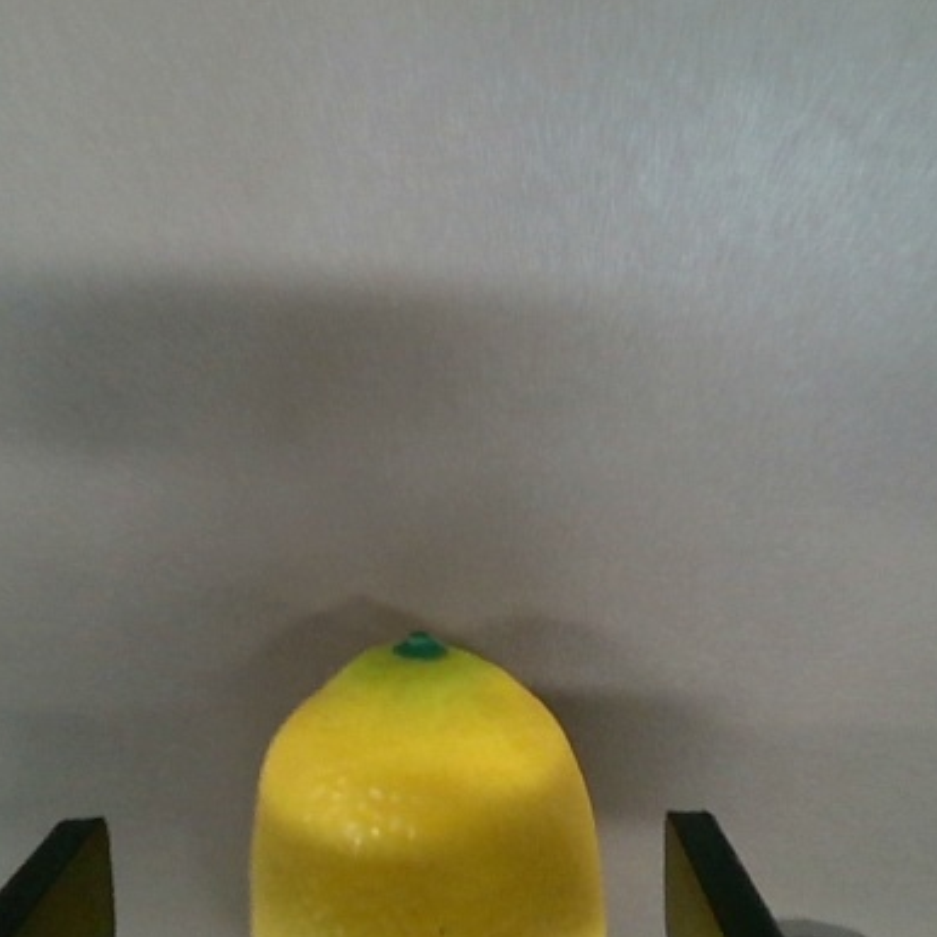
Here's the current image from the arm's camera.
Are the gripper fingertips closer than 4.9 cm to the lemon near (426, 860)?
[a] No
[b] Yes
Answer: b
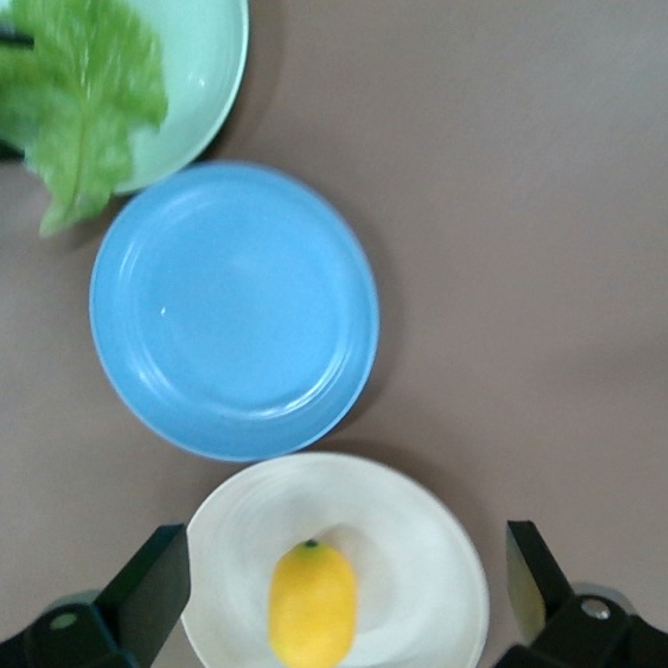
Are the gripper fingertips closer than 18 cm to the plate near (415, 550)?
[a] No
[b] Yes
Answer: a
